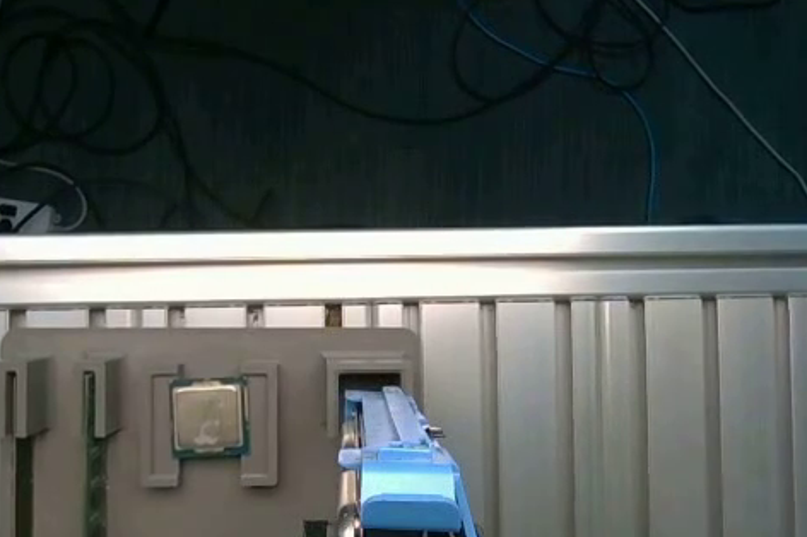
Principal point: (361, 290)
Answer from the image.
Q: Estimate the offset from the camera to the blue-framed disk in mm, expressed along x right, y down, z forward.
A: (8, 40, 121)
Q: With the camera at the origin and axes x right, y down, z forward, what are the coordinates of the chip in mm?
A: (-72, 61, 322)
